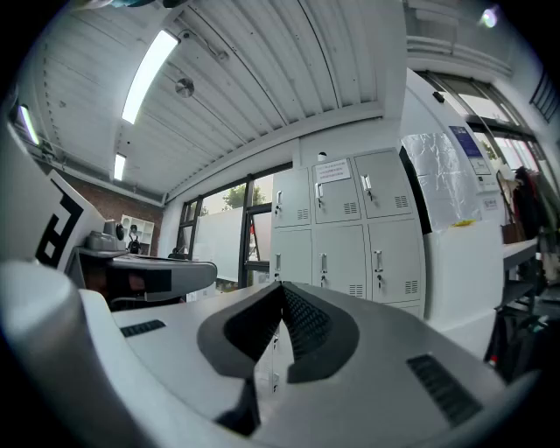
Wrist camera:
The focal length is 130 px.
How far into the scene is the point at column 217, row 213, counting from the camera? 2625 millimetres
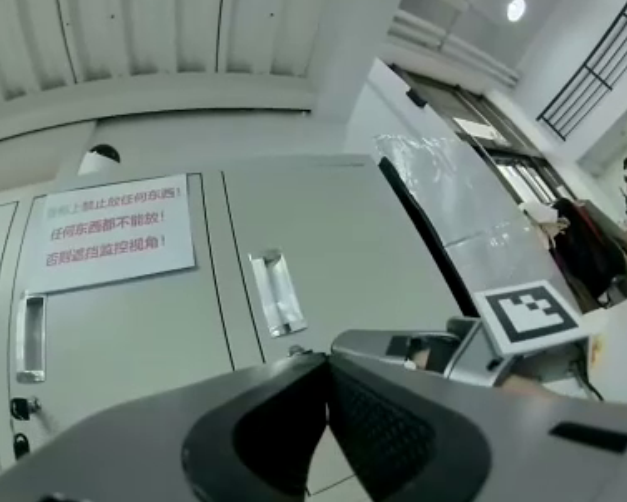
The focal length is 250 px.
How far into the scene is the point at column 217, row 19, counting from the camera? 861 millimetres
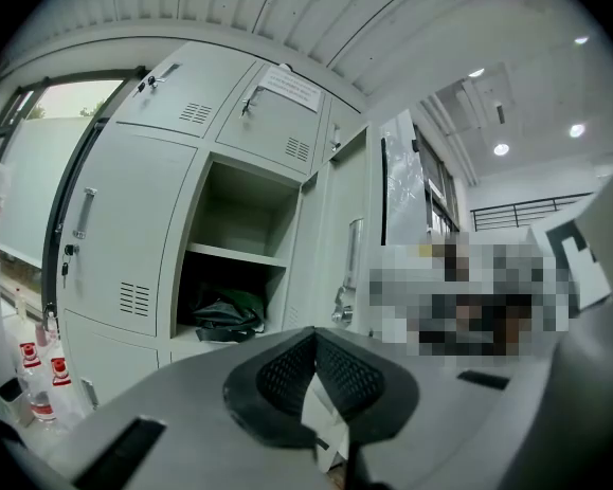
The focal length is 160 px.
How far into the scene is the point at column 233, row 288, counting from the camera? 436 millimetres
